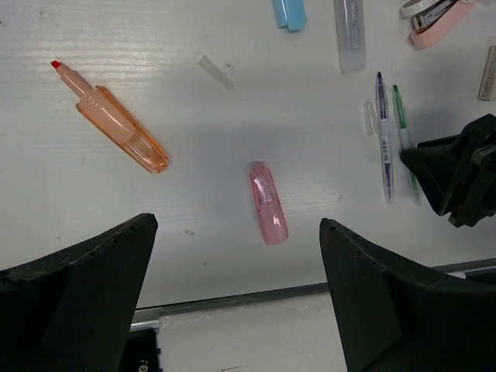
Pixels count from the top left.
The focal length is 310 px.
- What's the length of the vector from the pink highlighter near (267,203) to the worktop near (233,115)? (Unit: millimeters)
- Around 90 mm.
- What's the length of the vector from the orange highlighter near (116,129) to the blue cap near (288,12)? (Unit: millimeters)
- Around 168 mm.
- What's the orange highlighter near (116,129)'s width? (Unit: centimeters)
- Around 2.7 cm.
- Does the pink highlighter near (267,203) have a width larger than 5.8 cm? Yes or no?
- No.
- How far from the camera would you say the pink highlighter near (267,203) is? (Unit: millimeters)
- Around 301 mm.
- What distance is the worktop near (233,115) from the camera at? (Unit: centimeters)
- Around 27.6 cm.
